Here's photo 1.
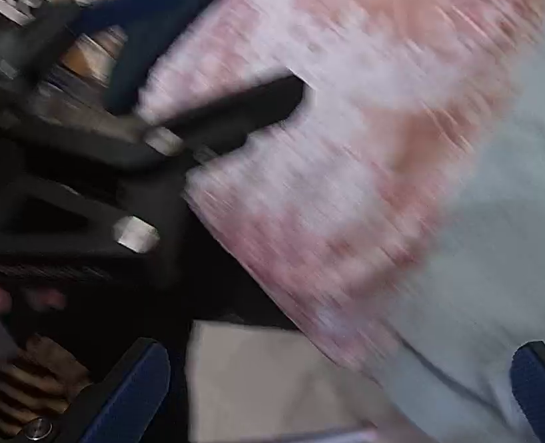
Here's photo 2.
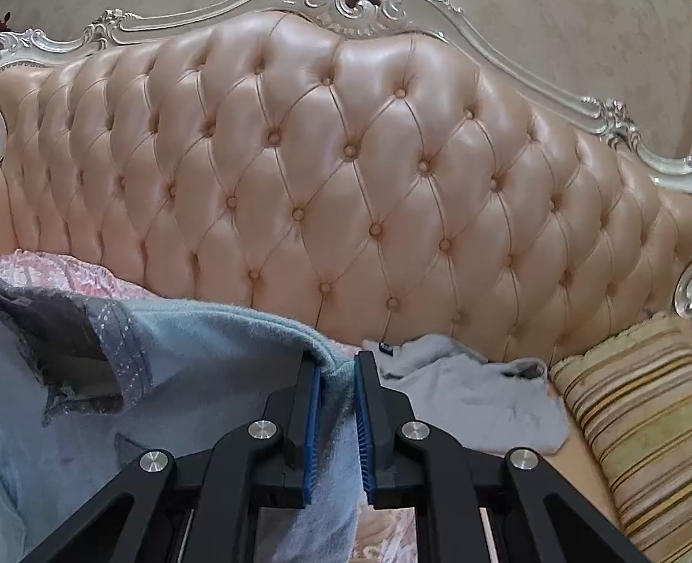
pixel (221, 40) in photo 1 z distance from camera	30.0 centimeters.
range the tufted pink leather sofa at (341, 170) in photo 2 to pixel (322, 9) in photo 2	41.5 centimeters.
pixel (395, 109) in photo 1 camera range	17.9 centimeters.
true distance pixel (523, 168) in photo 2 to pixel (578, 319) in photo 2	34.7 centimeters.
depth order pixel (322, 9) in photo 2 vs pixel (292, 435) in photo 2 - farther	Pixel (322, 9) in photo 2.
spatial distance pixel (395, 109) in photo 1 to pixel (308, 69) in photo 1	6.7 centimeters.
